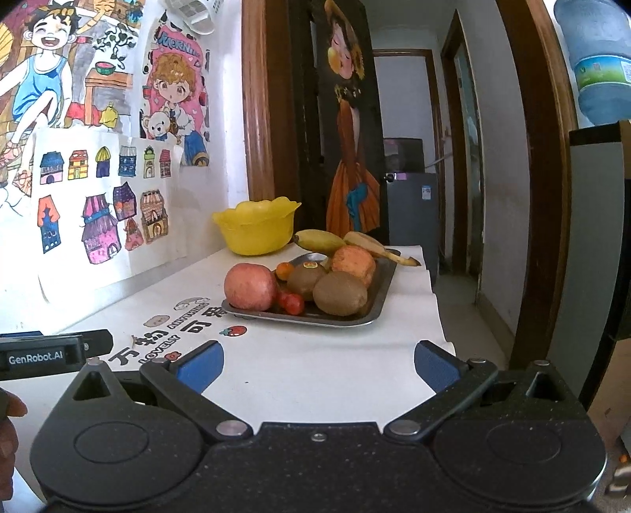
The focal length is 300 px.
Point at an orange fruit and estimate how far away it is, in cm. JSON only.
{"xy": [353, 264], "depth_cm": 38.1}
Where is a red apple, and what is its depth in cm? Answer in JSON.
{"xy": [251, 286], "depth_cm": 34.8}
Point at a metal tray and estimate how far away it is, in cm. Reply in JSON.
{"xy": [376, 304], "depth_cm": 33.8}
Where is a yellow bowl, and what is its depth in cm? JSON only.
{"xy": [256, 229], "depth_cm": 63.0}
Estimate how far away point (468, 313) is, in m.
1.699
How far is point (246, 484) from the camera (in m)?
0.039
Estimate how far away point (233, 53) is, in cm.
68.0
